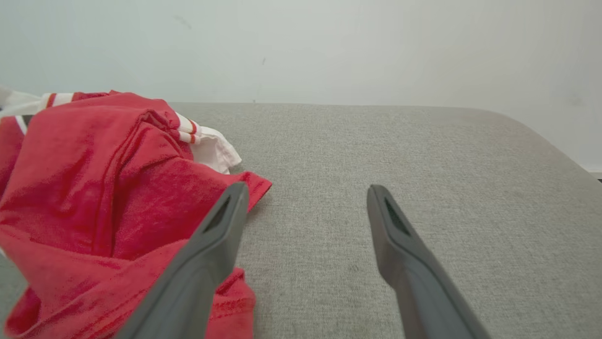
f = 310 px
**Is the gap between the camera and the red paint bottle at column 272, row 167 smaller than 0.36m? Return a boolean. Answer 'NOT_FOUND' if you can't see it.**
NOT_FOUND

**What's the camera's distance to the garment at column 102, row 198 (m)? Answer 'NOT_FOUND' if you can't see it.**
0.158

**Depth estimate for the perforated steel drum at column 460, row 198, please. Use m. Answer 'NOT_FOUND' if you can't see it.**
NOT_FOUND

